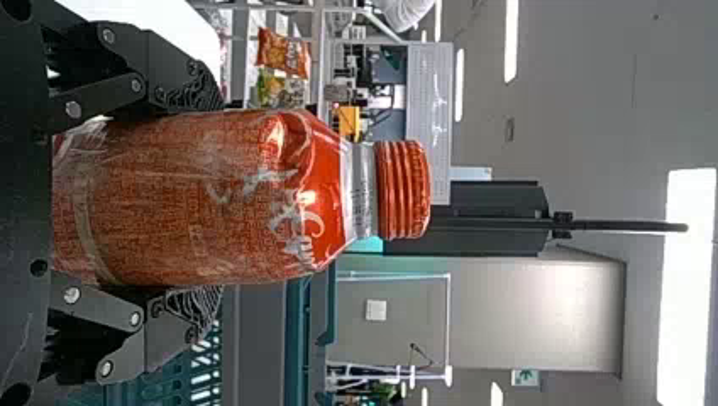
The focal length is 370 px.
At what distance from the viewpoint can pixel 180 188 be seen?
0.126 m

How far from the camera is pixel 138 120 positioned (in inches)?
5.46

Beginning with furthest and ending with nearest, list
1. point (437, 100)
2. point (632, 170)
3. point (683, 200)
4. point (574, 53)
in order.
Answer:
point (574, 53) → point (632, 170) → point (683, 200) → point (437, 100)

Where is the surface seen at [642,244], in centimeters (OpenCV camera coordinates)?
(166.5, 25.3, 213.3)

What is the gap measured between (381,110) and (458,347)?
716.8cm

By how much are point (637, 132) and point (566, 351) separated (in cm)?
141.9

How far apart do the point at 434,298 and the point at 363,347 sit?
21.42 inches

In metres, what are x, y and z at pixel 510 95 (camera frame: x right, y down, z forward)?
(1.738, -1.219, 4.195)

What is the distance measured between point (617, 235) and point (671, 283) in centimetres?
53.4

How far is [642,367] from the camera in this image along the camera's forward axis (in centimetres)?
209.0

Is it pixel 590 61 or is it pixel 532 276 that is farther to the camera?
pixel 590 61

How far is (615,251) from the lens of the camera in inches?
92.68

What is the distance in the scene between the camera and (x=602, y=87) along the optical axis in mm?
2595

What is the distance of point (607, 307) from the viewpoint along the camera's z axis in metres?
2.254

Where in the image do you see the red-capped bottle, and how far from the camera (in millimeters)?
(229, 195), 123 millimeters

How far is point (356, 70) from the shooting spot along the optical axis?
8482 mm

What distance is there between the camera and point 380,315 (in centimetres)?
230.5

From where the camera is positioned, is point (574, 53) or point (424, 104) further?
point (574, 53)
